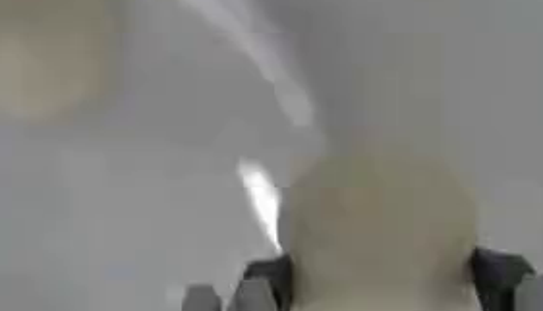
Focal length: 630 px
Q1. i need the depth for the surface at x=503, y=246
I need it in cm. Round it. Digits only.
A1. 38

Q2. What's the camera depth reading for the surface at x=89, y=250? I need it in cm. Round it. Digits only.
A2. 32

Q3. What's the distance between the surface at x=130, y=165 and the surface at x=20, y=163? I need it in cm. Round it. Digits only.
A3. 5

Q4. Report the point-to-point distance between the surface at x=294, y=151 and the surface at x=213, y=56. I need it in cm. Round it. Digits only.
A4. 6

Q5. Next, the distance between the surface at x=89, y=250 and the surface at x=418, y=118. I need it in cm. Round it. Digits only.
A5. 19

Q6. Of the two, the surface at x=20, y=163 and the surface at x=418, y=118, which is closest to the camera?
A6. surface at x=20, y=163

Q7. Estimate depth: the surface at x=130, y=165. I need it in cm. Round it. Digits only.
A7. 32

